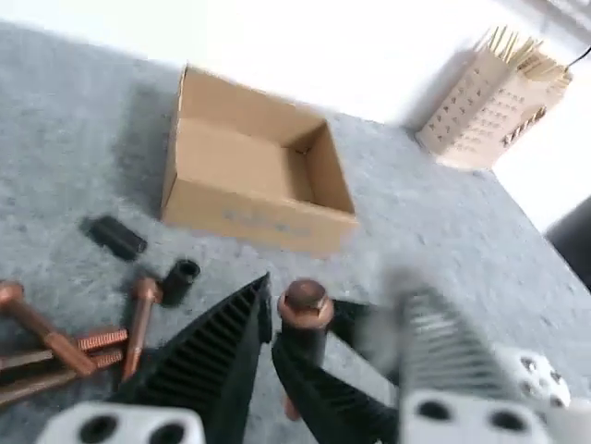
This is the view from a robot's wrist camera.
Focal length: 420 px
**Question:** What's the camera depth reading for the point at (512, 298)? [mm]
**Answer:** 472

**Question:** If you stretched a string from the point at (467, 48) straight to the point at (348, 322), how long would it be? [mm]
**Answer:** 552

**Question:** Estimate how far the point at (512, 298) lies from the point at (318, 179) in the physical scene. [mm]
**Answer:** 260

